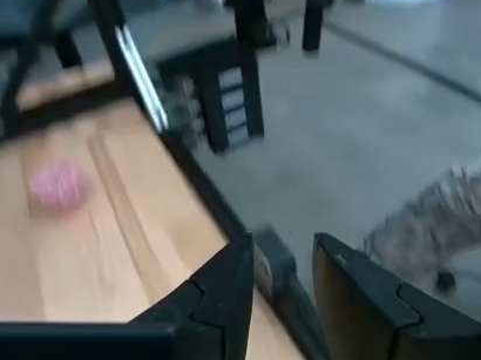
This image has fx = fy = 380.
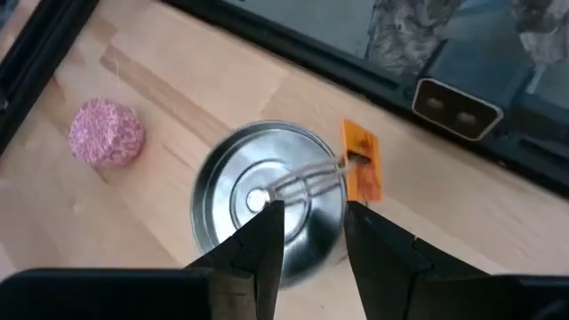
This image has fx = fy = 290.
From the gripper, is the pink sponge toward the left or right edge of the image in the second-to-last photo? left
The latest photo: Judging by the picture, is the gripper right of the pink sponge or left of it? right
